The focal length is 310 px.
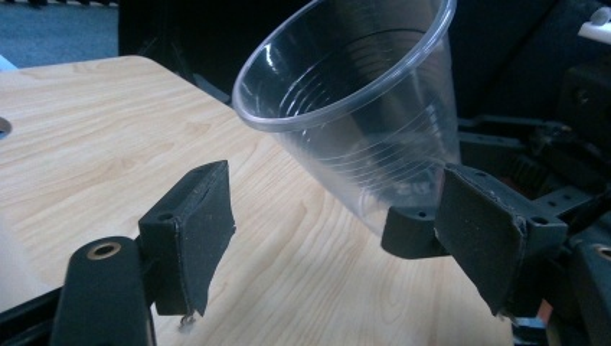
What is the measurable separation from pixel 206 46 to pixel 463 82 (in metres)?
0.98

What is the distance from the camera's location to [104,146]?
1.016 ft

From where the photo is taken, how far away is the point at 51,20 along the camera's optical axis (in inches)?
65.26

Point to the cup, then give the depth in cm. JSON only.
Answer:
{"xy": [360, 108], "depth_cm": 8.1}

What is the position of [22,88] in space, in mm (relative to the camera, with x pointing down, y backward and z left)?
(-90, -330, 301)

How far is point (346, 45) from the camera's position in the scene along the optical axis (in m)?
0.13

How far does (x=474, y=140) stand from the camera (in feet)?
0.56

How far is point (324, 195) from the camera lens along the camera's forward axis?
38.0cm

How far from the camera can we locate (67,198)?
0.25 m

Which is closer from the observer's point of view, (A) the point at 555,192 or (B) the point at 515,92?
(A) the point at 555,192

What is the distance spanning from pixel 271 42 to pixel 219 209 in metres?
0.07

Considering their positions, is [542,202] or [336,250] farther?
[336,250]

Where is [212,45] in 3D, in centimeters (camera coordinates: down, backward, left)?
(-52.4, -127.5, 38.0)

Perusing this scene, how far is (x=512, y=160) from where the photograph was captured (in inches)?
6.61

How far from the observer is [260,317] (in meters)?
0.23

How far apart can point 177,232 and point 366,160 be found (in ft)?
0.19

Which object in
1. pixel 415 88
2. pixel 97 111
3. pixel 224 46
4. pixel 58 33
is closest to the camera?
pixel 415 88

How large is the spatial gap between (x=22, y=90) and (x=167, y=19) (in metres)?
1.07
